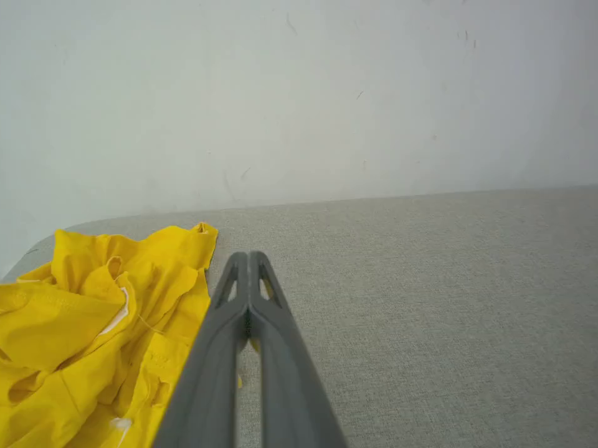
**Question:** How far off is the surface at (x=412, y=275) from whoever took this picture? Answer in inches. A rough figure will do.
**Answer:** 13 in, roughly.

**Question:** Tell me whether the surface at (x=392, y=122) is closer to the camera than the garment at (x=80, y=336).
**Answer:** Nope

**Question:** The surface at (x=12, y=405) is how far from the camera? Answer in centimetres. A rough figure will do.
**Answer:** It's roughly 16 cm from the lens.

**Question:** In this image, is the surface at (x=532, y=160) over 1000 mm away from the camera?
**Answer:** Nope

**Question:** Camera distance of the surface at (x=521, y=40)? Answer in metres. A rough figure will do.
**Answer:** Looks like 0.53 m.

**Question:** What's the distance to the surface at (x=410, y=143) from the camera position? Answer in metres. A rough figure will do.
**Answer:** Roughly 0.60 m from the viewpoint.

